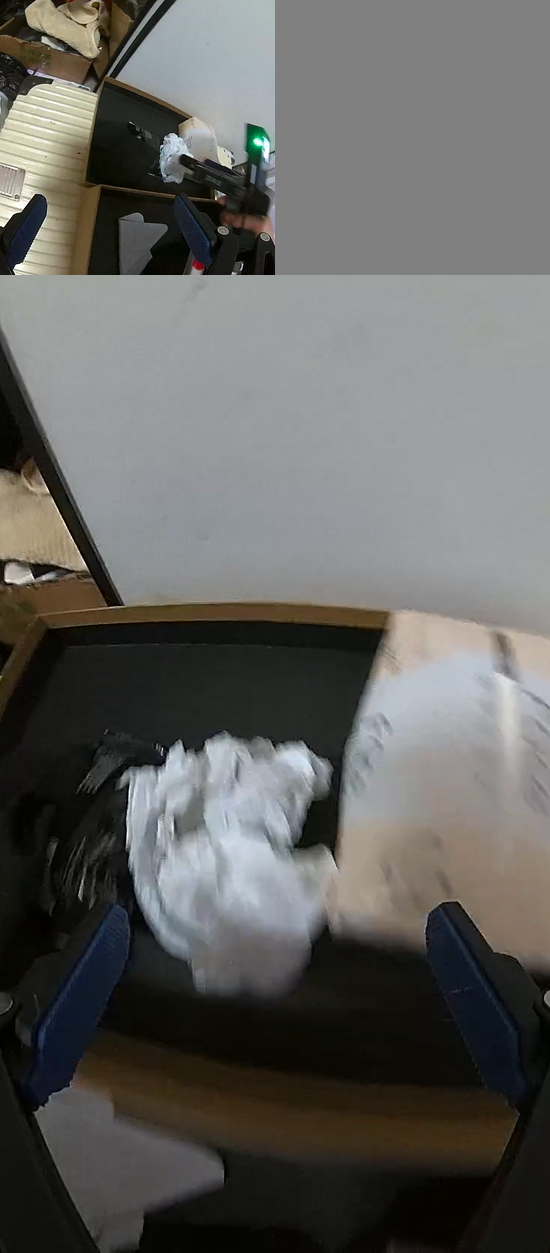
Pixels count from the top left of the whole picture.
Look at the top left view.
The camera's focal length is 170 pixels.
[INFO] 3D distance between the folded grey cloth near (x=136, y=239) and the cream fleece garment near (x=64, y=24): 50cm
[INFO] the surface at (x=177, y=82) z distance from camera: 36cm
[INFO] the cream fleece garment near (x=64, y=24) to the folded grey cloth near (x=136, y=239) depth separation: 8cm
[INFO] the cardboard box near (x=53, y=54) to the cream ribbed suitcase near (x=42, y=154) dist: 30cm
